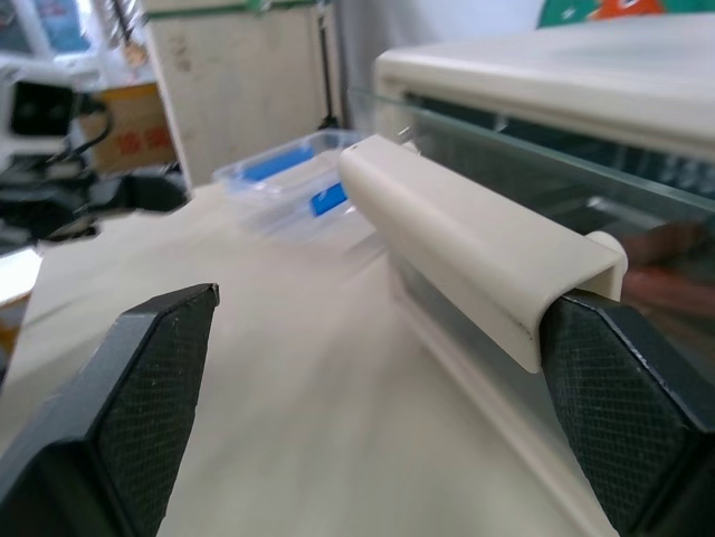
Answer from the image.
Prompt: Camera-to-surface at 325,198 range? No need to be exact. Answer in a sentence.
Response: Seen from the camera, the surface at 325,198 lies at a depth of 45 centimeters.

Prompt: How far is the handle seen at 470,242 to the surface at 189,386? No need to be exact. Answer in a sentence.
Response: The 3D distance between the handle seen at 470,242 and the surface at 189,386 comes to 7 centimeters.

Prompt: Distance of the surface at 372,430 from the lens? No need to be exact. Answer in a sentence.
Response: Relative to the camera, the surface at 372,430 sits at a depth of 28 centimeters.

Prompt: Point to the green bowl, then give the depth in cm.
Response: I can't tell, because I don't see any green bowl.

